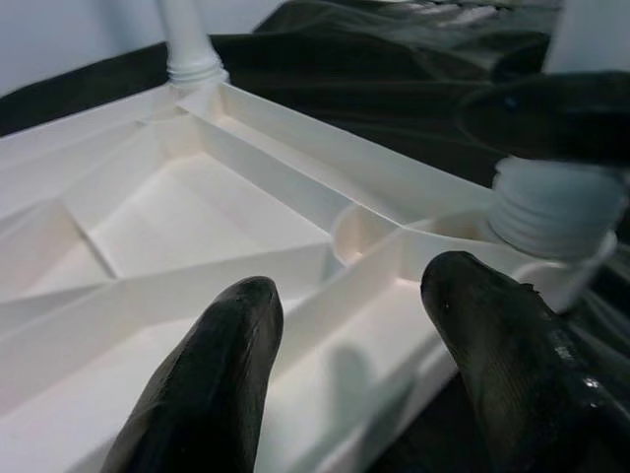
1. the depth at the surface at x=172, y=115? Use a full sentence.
The surface at x=172, y=115 lies at roughly 0.356 metres from the camera.
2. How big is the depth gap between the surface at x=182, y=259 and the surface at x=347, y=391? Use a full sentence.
The offset in depth of the surface at x=182, y=259 relative to the surface at x=347, y=391 is 0.082 metres.
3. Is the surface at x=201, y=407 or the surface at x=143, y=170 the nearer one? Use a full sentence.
Of the surface at x=201, y=407 and the surface at x=143, y=170, the lower depth value goes to the surface at x=201, y=407.
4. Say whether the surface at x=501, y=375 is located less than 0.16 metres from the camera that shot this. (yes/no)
Yes.
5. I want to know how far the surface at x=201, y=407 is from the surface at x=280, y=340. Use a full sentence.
The Euclidean distance from the surface at x=201, y=407 to the surface at x=280, y=340 measures 0.037 metres.
